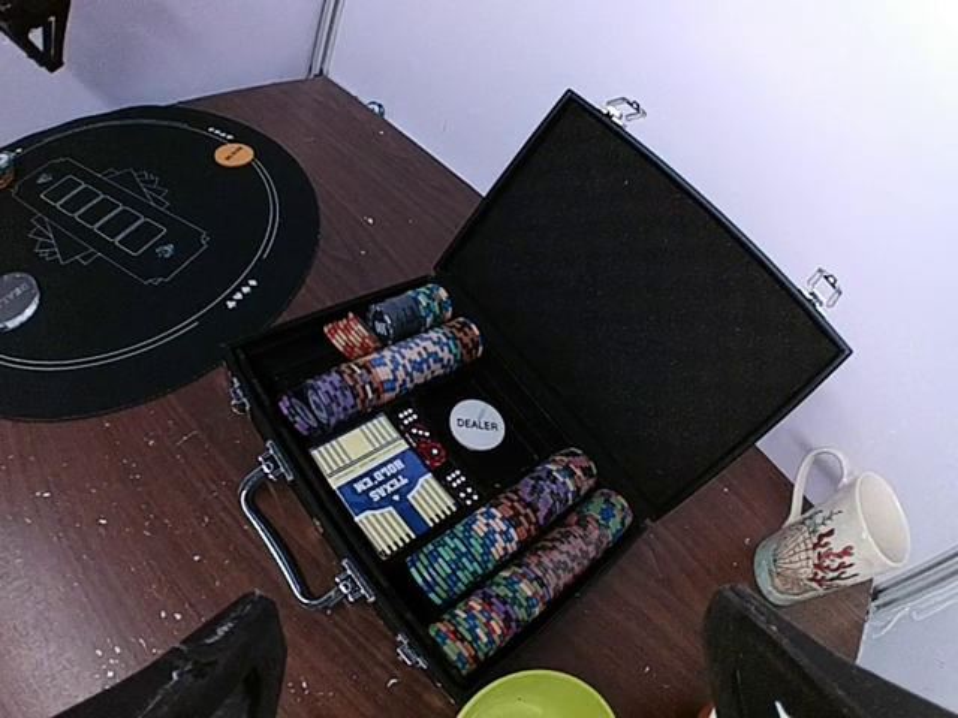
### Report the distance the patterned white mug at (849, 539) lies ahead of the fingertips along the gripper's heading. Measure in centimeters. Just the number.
17.6

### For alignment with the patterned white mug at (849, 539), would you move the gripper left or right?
right

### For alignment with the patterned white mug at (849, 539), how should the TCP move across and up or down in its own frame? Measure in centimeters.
right 29.7 and down 18.2

